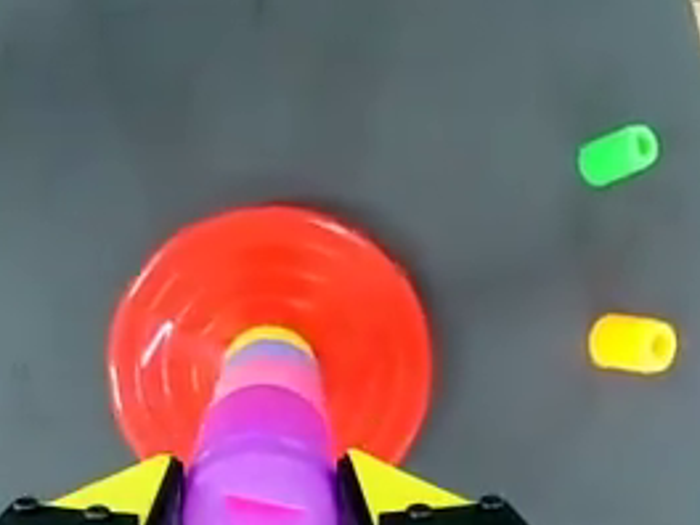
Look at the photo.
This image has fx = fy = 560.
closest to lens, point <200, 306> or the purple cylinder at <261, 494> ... The purple cylinder at <261, 494>
